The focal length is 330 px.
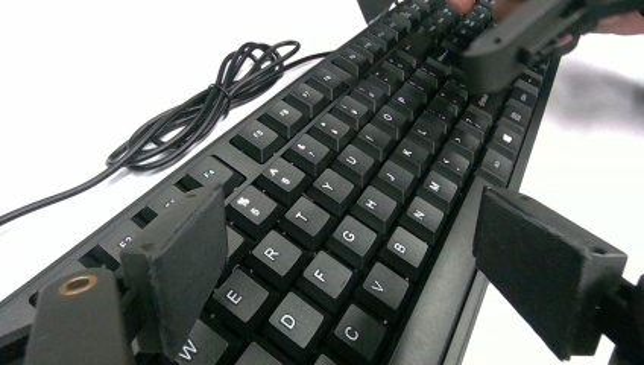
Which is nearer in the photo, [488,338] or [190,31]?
[488,338]

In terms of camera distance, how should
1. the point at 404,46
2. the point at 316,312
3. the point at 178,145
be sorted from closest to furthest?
1. the point at 316,312
2. the point at 178,145
3. the point at 404,46

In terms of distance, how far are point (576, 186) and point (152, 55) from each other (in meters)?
0.27

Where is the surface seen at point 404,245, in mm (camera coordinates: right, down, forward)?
(33, 25, 130)

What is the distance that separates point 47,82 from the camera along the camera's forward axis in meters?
0.17

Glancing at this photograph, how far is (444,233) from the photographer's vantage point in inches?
5.62

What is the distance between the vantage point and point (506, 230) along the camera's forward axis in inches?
3.21

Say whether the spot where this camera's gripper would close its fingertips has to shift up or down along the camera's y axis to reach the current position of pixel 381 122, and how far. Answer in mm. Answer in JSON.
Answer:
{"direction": "up", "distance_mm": 38}

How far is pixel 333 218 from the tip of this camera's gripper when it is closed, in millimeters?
21

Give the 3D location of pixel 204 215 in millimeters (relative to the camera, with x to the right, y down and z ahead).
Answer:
(-29, 8, 81)

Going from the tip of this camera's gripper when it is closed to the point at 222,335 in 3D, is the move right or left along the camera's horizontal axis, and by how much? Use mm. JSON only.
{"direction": "left", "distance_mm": 40}

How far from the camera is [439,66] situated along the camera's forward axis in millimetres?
211

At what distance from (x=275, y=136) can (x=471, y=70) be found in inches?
3.35

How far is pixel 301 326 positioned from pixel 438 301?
51mm

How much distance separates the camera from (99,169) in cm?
14.9

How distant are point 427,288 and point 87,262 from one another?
0.12 metres

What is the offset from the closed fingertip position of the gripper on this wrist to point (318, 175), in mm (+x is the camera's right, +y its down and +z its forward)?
(-11, -11, 33)

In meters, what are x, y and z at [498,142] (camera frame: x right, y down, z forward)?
(0.096, -0.022, 0.179)

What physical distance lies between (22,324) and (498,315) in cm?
16.3

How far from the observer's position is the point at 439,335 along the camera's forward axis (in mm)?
113

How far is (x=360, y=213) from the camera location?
13.8 centimetres

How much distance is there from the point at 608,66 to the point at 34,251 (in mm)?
415

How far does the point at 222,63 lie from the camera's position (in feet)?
0.62

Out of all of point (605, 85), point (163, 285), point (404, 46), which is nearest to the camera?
point (163, 285)

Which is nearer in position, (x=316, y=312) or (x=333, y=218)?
(x=316, y=312)

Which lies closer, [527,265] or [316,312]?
[527,265]

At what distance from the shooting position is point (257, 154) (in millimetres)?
144
